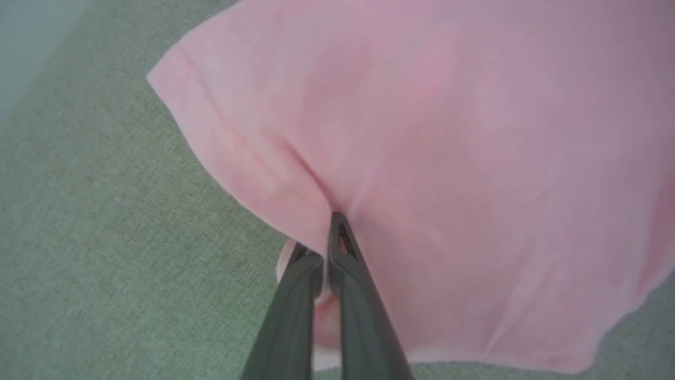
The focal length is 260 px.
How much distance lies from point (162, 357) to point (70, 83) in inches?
5.93

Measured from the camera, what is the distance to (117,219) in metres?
0.122

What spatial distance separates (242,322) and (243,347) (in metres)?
0.010

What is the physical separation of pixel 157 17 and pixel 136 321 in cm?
15.4

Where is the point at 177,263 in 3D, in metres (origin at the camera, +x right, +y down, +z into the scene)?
(-0.073, 0.037, 0.117)

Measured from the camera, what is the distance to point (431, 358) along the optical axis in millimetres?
105

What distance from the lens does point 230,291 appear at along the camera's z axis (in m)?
0.115

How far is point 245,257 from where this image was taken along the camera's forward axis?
11.5 centimetres

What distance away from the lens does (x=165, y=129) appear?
0.125 metres

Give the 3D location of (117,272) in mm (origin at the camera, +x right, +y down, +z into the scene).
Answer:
(-104, 43, 119)

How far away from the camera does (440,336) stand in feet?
0.344

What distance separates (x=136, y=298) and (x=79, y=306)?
0.033 meters

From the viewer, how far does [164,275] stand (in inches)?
4.61

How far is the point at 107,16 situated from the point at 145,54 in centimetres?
3.8

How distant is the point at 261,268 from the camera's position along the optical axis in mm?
114

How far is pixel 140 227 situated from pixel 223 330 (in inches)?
2.45

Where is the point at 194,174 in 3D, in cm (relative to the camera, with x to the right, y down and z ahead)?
(-6.6, -0.4, 12.0)

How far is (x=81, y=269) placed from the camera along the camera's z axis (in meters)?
0.121
